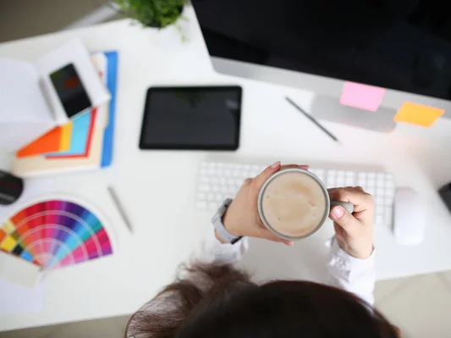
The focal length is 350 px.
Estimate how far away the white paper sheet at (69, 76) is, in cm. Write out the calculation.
Opposite edges: (54, 50), (83, 111)
True size across the line of sight ≈ 17.0 cm
Apparent size = √((83 - 54)² + (111 - 50)²) = 68 px
Distance from the camera = focal length · true size / apparent size = 350 · 17.0 / 68 = 87.5 cm
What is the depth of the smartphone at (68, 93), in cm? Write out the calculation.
Opposite edges: (60, 68), (80, 111)
True size across the line of sight ≈ 11.8 cm
Apparent size = √((80 - 60)² + (111 - 68)²) = 47 px
Distance from the camera = focal length · true size / apparent size = 350 · 11.8 / 47 = 87.9 cm
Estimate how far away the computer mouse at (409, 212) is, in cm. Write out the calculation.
Opposite edges: (409, 187), (407, 245)
True size across the line of sight ≈ 11.4 cm
Apparent size = √((409 - 407)² + (245 - 187)²) = 58 px
Distance from the camera = focal length · true size / apparent size = 350 · 11.4 / 58 = 68.8 cm
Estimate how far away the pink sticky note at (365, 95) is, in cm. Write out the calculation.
Opposite edges: (341, 91), (381, 100)
True size across the line of sight ≈ 8.1 cm
Apparent size = √((381 - 341)² + (100 - 91)²) = 41 px
Distance from the camera = focal length · true size / apparent size = 350 · 8.1 / 41 = 69.1 cm
